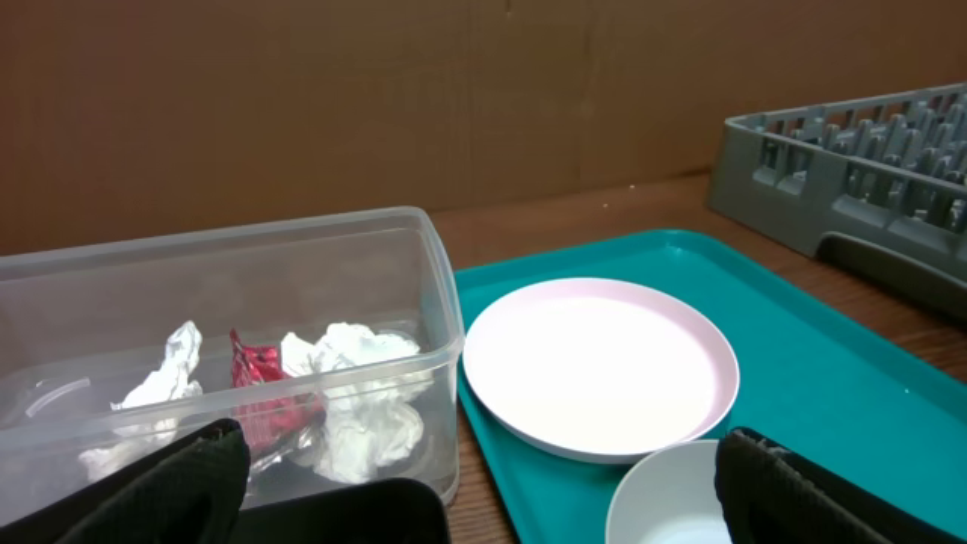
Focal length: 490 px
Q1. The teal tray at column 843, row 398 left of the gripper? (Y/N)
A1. N

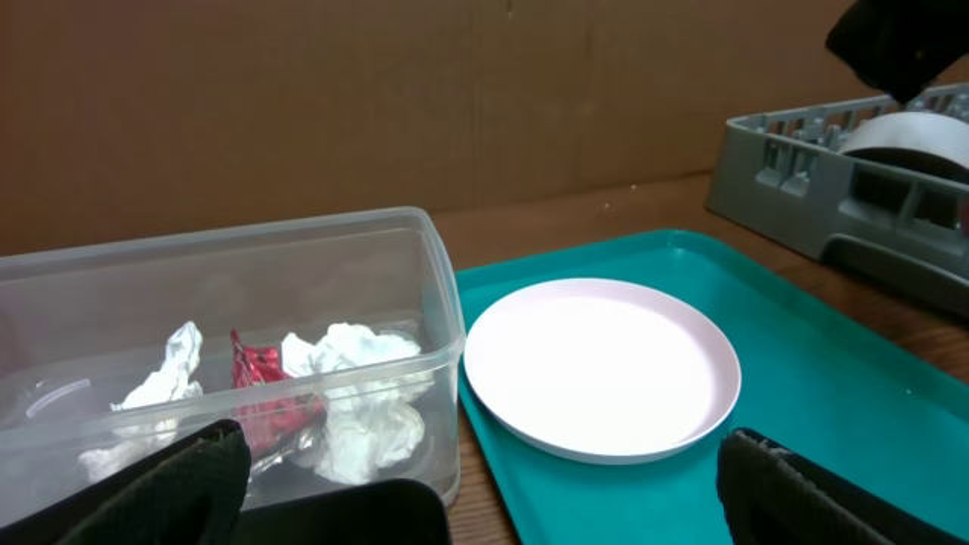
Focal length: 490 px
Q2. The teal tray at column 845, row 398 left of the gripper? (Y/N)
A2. N

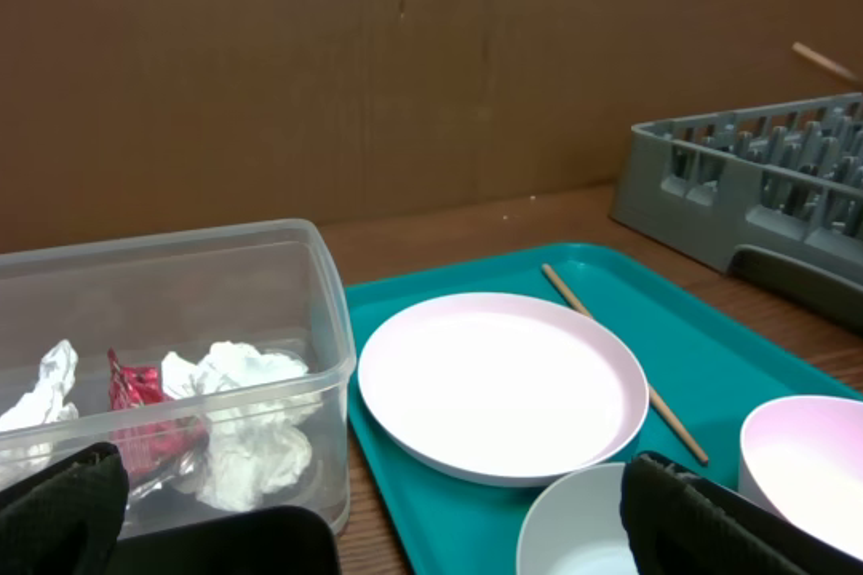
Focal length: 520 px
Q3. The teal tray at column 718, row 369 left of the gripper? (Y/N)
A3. N

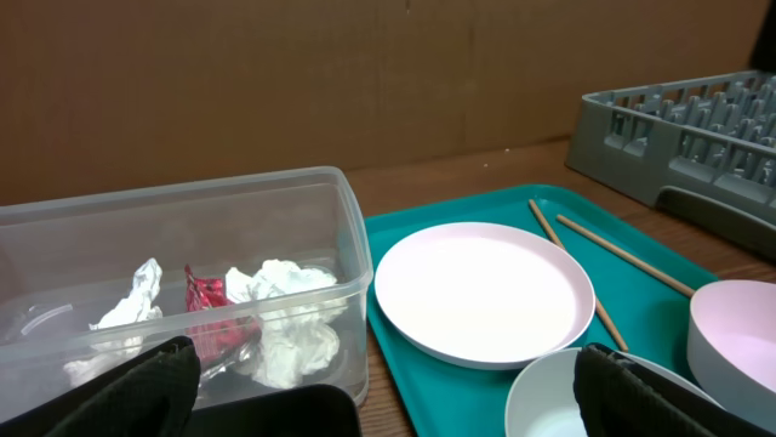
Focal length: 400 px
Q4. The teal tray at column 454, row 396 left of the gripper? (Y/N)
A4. N

